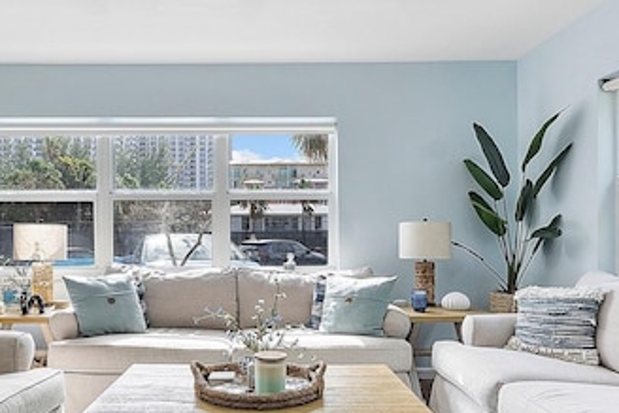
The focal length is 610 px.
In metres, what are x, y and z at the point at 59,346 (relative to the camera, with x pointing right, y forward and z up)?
(-1.46, 3.38, -0.81)

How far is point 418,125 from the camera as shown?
4.86 meters

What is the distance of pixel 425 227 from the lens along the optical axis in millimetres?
4218

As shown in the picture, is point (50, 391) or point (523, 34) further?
point (523, 34)

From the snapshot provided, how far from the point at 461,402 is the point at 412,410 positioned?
3.66 feet

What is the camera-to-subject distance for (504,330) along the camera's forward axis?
3370 mm

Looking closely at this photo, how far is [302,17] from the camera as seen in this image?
12.6 ft

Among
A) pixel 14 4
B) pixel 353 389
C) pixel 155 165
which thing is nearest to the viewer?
pixel 353 389

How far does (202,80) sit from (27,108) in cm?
138

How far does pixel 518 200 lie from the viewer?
185 inches

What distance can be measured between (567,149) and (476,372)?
6.51 feet

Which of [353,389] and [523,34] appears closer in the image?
[353,389]

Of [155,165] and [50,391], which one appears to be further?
[155,165]

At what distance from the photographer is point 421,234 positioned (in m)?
4.21

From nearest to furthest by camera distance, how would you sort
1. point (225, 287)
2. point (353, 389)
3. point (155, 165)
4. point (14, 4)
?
point (353, 389), point (14, 4), point (225, 287), point (155, 165)

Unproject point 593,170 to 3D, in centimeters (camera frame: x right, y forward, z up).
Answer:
(173, 394, 21)

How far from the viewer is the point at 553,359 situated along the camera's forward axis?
3047 mm

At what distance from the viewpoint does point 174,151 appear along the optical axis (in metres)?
4.84

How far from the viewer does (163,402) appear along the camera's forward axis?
2.10 m

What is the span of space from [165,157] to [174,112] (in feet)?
1.25

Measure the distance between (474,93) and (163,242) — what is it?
270 cm

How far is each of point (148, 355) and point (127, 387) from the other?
3.57ft

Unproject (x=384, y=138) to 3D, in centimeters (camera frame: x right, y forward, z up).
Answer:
(56, 483, 52)
